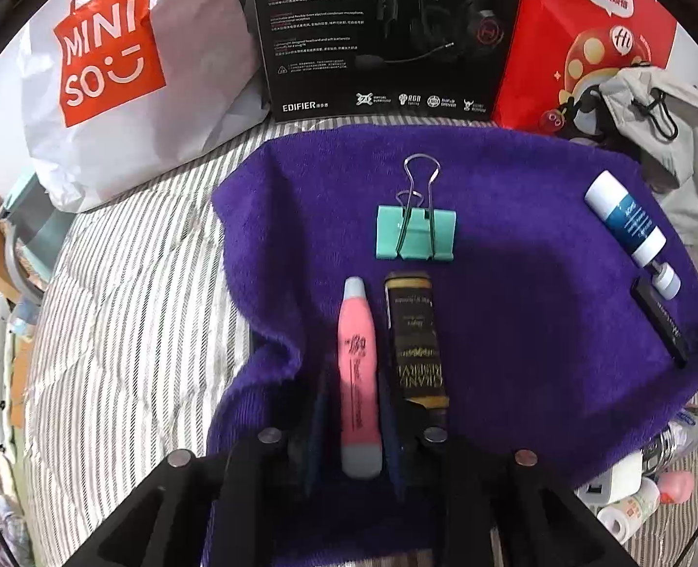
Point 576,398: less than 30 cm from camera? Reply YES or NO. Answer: YES
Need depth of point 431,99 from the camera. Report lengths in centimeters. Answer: It's 22.9 cm away.
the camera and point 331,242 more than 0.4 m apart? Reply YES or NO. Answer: NO
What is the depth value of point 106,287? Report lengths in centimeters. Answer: Point 106,287 sits about 16.4 cm away.
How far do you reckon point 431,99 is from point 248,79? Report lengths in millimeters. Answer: The distance is about 161 mm.
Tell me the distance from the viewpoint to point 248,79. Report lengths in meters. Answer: That's 0.197 m.
